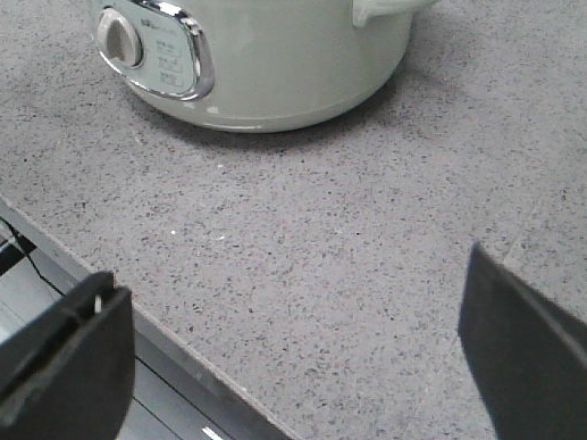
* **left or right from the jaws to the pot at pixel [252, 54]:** left
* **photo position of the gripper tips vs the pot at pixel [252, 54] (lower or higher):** lower
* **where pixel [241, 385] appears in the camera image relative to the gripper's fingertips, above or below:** below
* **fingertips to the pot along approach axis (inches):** 9.7
